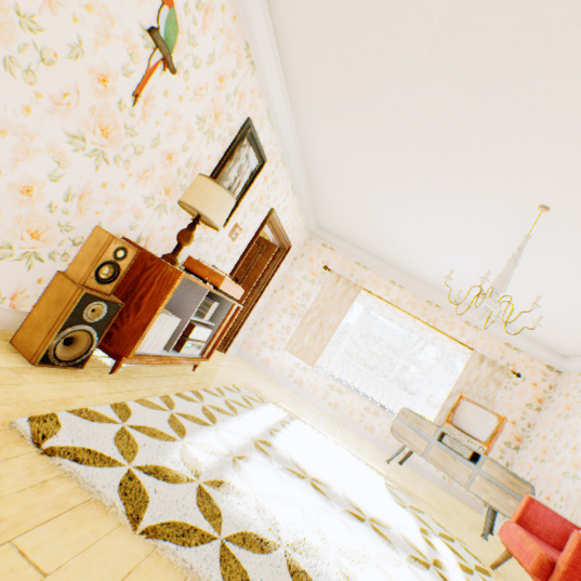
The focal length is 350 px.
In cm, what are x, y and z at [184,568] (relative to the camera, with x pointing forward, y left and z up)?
(132, 42, -111)

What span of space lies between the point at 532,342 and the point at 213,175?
6.22 m

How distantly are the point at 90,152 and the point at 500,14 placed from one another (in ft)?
8.65

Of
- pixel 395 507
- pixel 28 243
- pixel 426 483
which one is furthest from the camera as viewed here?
pixel 426 483

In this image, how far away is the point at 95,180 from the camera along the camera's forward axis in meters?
2.53

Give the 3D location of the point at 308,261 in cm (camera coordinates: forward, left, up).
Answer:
(738, -40, 60)

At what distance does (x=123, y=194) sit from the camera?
280cm

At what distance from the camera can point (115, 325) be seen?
9.12ft

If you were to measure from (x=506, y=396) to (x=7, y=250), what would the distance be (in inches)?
289

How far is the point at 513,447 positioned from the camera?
19.6ft

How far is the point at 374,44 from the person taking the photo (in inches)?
107

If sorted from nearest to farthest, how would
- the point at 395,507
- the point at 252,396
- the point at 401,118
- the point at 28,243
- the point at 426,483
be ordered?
the point at 28,243 < the point at 401,118 < the point at 395,507 < the point at 252,396 < the point at 426,483

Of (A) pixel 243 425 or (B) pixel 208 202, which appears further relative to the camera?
(A) pixel 243 425

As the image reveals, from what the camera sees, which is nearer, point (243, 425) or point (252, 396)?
point (243, 425)

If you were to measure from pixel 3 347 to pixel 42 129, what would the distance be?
135cm

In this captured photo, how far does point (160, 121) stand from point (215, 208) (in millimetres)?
733

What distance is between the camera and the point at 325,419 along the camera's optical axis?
603 cm

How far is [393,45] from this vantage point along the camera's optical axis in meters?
2.63

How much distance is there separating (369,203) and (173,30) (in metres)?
3.31

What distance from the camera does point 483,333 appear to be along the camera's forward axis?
6.48m

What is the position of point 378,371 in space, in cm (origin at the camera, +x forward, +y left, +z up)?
(7364, -1916, -1781)

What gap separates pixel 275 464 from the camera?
109 inches
